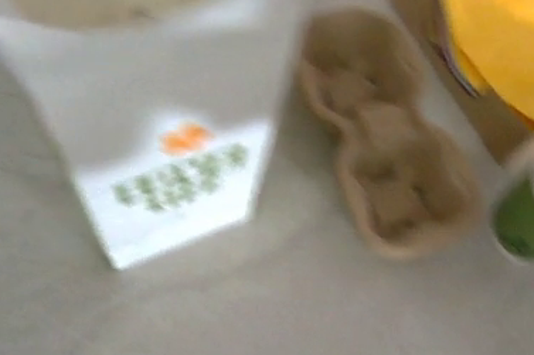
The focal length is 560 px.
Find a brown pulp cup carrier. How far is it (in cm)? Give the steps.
Position in the image: (407, 177)
Opposite edges: (337, 12), (436, 250)
Apparent size = sqrt((436 - 337)**2 + (250 - 12)**2) = 258 px
Real size ~ 21.4 cm
Depth = focal length * real size / apparent size = 560 * 21.4 / 258 = 46.4 cm
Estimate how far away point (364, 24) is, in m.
0.47
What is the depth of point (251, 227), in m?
0.45
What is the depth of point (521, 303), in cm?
48.8
